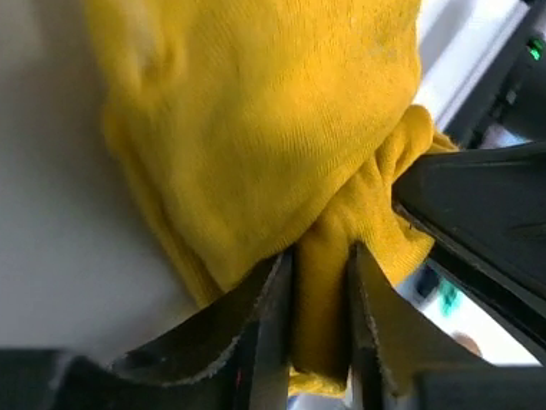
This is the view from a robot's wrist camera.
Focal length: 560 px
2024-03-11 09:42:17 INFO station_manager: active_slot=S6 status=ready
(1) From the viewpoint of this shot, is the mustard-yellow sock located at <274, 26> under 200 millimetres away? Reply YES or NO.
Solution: YES
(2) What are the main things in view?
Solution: Yellow knit fabric, black gripper fingers, a pale surface
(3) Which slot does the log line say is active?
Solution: S6
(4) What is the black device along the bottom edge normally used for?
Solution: It is used for grasping and holding things.
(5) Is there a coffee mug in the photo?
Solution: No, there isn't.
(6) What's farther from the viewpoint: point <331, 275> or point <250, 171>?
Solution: point <331, 275>
